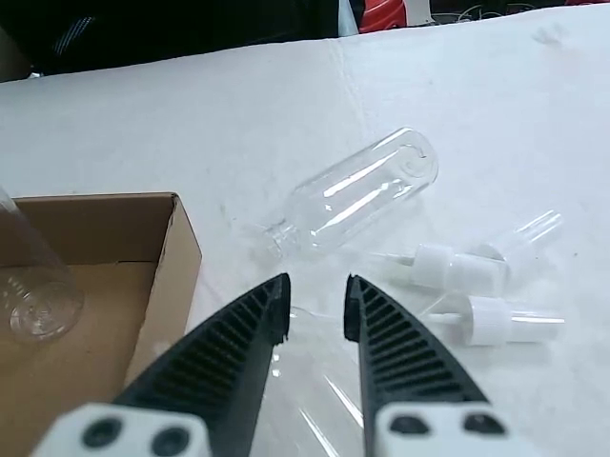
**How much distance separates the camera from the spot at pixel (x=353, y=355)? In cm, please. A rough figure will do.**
Roughly 24 cm.

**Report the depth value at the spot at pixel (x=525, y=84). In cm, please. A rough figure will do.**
Roughly 41 cm.

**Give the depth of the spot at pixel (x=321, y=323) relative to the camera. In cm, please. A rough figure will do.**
Roughly 26 cm.

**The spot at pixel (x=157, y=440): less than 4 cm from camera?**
No.

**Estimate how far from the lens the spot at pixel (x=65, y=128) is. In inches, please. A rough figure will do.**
Roughly 17 in.

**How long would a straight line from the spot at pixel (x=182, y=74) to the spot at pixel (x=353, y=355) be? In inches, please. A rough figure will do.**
Roughly 14 in.

